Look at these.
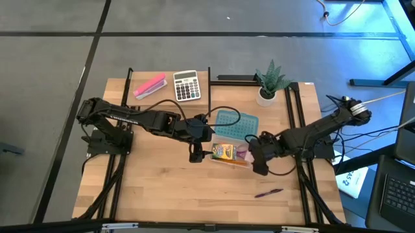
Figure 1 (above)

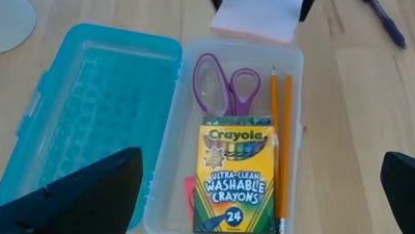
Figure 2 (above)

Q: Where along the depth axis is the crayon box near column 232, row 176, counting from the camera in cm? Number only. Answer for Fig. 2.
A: 29.9
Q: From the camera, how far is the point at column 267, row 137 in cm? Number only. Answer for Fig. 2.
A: 31.0
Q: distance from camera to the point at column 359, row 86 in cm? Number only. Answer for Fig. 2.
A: 36.4
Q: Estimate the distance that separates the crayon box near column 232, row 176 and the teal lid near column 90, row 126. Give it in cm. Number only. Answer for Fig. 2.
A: 17.3
